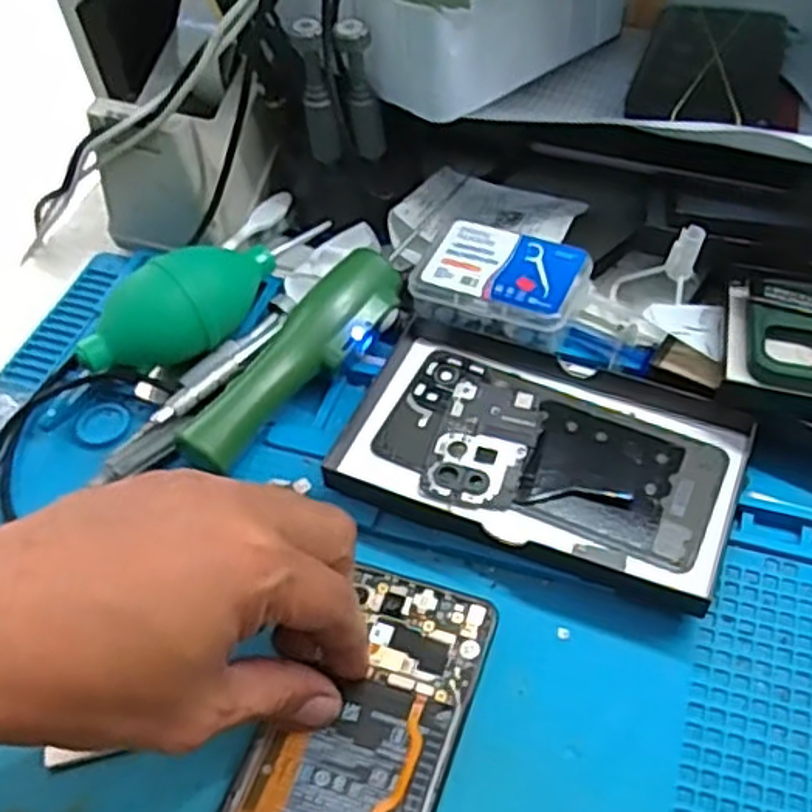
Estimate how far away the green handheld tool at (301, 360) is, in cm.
42.6
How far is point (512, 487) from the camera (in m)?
0.403
